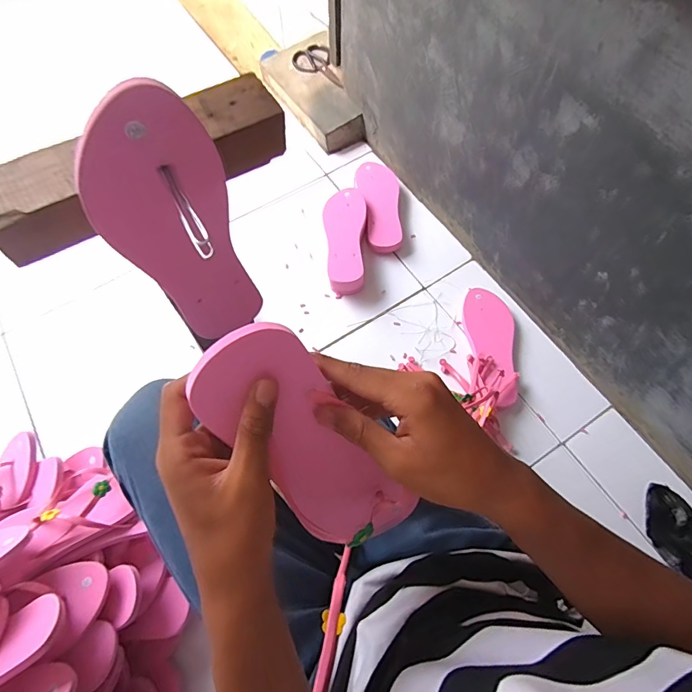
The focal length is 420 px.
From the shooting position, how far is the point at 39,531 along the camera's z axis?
558 millimetres

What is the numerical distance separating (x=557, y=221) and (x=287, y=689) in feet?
2.329

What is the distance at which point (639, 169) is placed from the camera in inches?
21.42

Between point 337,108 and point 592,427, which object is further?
point 337,108

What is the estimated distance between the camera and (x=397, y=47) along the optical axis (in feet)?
2.648

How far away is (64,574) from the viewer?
0.541 metres

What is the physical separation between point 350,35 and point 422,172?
32.3 cm

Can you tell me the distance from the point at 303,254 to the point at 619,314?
614 millimetres

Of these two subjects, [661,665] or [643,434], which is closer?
[661,665]

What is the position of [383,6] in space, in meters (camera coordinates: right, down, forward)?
(0.070, -0.627, 0.782)

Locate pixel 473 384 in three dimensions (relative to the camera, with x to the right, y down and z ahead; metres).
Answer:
(0.232, 0.070, 0.778)

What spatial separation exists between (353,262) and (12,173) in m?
0.631

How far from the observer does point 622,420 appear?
2.523ft

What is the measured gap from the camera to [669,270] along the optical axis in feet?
1.887

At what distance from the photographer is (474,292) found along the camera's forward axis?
861mm

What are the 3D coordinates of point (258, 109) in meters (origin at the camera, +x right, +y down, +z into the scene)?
(-0.065, -0.174, 0.311)

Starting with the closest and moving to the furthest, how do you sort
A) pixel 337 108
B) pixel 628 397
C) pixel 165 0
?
pixel 628 397
pixel 337 108
pixel 165 0

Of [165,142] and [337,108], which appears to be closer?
[165,142]

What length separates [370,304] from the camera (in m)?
0.887

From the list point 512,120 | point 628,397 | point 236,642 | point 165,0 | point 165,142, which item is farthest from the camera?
point 165,0

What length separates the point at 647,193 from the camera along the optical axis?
548 mm

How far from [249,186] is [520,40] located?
63.9 cm

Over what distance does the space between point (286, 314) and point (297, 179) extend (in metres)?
0.376
